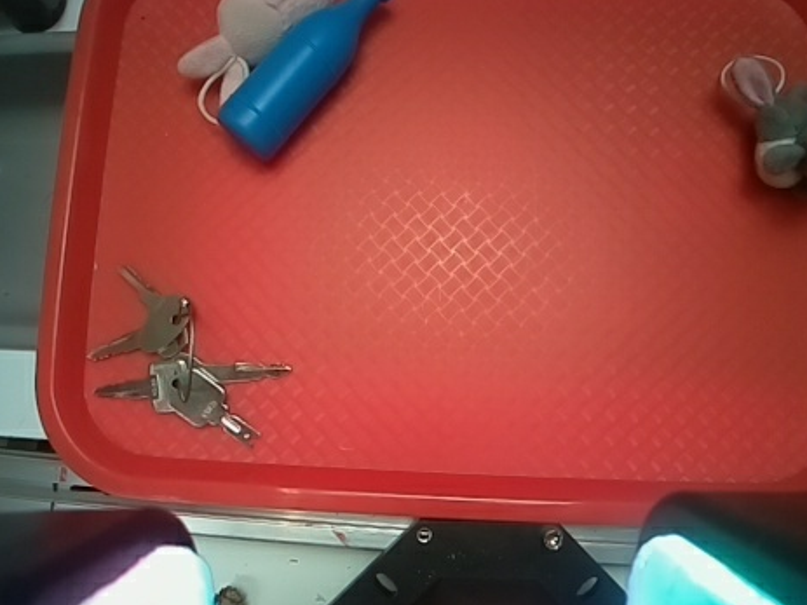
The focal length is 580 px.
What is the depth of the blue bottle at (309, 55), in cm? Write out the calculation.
Actual size: about 3.4 cm
Opposite edges: (286, 35), (337, 79)
Size in the image = sqrt((337 - 286)^2 + (79 - 35)^2) = 67 px
Depth = focal length * actual size / size in the image = 580 * 3.4 / 67 = 29.4 cm
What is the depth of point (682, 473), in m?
0.29
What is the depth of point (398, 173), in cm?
30.7
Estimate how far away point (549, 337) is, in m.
0.30
